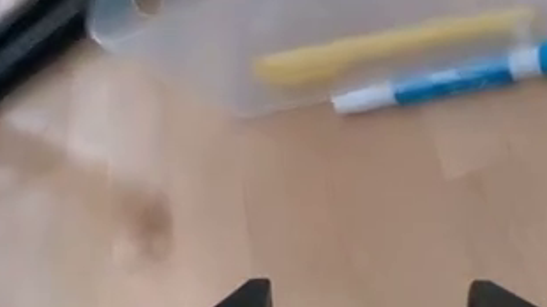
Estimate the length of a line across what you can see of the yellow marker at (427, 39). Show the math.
Real size ≈ 11.7 cm
Edge pixels: (256, 76), (534, 16)
Size in pixels = √((534 − 256)² + (76 − 16)²) = 284 px
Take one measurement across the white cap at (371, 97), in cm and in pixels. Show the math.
Real size ≈ 2.8 cm
Edge pixels: (334, 106), (393, 92)
Size in pixels = √((393 − 334)² + (106 − 92)²) = 61 px
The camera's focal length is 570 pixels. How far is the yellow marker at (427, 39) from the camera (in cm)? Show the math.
Distance = focal length × real size ÷ size in pixels = 570 × 11.7 ÷ 284 = 23.5 cm
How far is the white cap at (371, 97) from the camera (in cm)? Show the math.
Distance = focal length × real size ÷ size in pixels = 570 × 2.8 ÷ 61 = 26.2 cm
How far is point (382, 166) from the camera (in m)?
0.242
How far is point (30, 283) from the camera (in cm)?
35.0
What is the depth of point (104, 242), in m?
0.324
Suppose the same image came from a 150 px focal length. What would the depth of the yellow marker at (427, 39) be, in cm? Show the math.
Distance = focal length × real size ÷ size in pixels = 150 × 11.7 ÷ 284 = 6.2 cm
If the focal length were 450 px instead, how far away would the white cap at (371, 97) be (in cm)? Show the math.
Distance = focal length × real size ÷ size in pixels = 450 × 2.8 ÷ 61 = 20.7 cm
